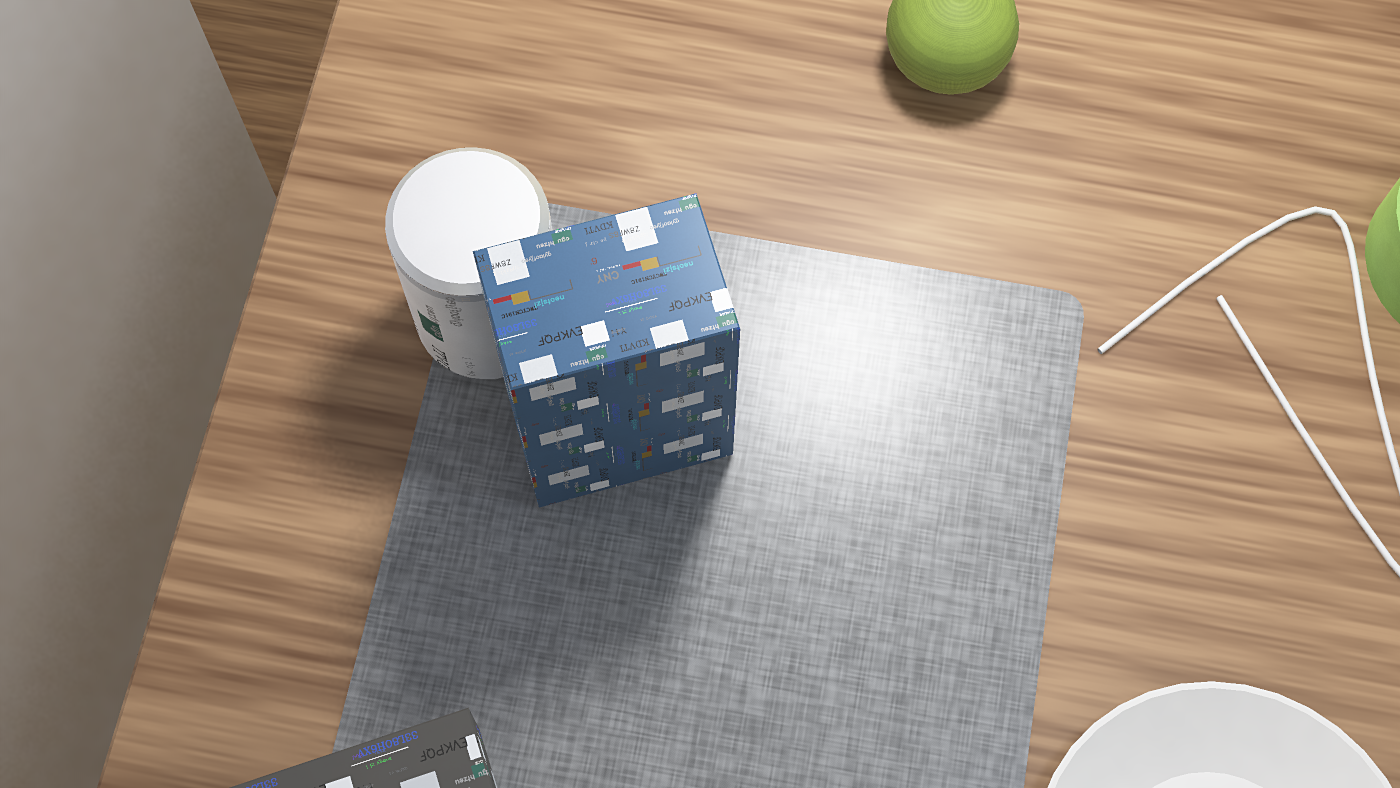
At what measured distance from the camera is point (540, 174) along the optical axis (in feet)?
3.310

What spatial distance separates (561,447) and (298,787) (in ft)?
0.611

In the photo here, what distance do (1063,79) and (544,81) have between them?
273 mm

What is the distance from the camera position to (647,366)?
0.814m

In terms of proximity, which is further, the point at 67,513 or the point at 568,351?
the point at 67,513

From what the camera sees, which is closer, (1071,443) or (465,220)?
(465,220)

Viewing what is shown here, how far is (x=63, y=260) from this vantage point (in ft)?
4.310

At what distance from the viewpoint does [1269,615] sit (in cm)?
92.6

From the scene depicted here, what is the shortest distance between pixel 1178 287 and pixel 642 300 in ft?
1.041

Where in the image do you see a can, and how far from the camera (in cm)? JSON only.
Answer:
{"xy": [443, 242], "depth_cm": 87.1}

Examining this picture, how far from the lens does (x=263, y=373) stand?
38.13 inches

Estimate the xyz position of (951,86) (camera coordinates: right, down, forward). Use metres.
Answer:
(0.128, -0.156, 0.994)

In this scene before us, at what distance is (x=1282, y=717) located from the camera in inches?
34.93

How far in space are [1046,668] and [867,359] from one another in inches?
6.87

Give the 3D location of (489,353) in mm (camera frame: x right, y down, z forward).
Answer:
(-100, -19, 930)

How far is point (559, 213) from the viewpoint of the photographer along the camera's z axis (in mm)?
999

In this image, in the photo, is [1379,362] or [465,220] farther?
[1379,362]

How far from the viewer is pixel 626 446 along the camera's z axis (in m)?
0.897
